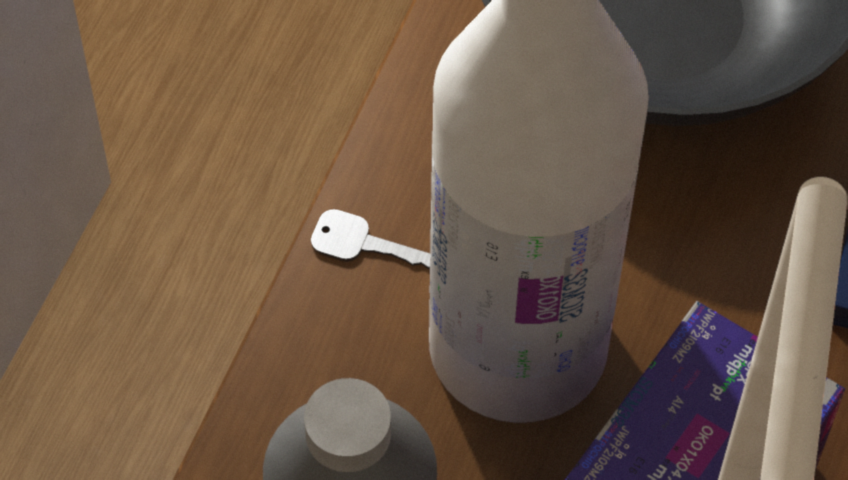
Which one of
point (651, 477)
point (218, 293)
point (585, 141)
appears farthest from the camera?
point (218, 293)

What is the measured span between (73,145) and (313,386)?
0.82 metres

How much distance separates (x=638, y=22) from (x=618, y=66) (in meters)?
0.27

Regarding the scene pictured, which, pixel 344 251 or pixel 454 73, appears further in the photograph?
pixel 344 251

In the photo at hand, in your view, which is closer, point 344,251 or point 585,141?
point 585,141

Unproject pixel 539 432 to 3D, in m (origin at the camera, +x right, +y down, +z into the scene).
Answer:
(0.048, 0.080, 0.937)

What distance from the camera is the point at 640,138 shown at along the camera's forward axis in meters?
0.80

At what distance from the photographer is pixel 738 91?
101.2 cm

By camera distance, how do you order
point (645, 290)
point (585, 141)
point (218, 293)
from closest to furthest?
point (585, 141), point (645, 290), point (218, 293)

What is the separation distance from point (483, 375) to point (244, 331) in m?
0.87

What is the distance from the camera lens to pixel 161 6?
1.93m

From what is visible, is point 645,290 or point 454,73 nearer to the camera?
point 454,73

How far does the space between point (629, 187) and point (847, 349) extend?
18.5cm

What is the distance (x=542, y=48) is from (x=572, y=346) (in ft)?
0.59

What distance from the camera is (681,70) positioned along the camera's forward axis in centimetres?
102.7

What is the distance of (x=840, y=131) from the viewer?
1015 millimetres

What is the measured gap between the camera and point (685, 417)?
86.2 centimetres

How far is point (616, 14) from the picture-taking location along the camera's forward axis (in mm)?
1043

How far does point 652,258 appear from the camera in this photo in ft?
3.22

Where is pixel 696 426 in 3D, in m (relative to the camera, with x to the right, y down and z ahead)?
(0.104, 0.071, 0.860)

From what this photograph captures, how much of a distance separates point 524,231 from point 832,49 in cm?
24.3

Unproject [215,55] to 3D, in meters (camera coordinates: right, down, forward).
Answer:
(-0.175, -0.155, 1.900)

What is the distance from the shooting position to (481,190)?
796 mm
